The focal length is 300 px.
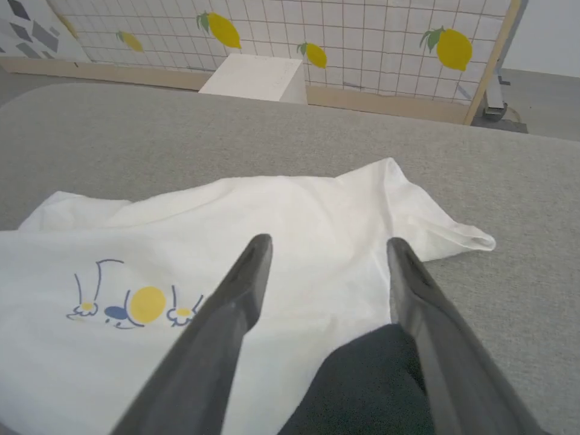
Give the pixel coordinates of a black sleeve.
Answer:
(366,386)

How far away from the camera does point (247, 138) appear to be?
31.2cm

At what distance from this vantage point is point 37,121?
400 millimetres

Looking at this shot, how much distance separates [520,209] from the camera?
222mm

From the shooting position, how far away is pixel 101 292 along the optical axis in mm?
204

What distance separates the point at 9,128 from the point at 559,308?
604 mm

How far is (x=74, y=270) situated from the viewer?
209mm

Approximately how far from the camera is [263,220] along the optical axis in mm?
218

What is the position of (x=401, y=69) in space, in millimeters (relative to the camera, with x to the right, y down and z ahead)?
(277, -369, 716)

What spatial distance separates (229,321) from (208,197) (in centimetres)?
16.4

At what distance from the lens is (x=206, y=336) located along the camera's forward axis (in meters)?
0.071

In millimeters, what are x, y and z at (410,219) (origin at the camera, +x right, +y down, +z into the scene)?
(87, 2, 208)

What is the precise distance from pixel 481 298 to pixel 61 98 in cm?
54.8

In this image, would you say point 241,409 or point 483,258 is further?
point 483,258

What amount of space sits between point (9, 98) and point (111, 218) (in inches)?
56.91

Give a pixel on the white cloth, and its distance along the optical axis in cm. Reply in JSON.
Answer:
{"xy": [269, 211], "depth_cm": 22.1}

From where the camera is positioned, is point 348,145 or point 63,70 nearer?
point 348,145

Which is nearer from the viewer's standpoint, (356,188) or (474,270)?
(474,270)

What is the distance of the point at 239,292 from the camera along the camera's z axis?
3.29 inches
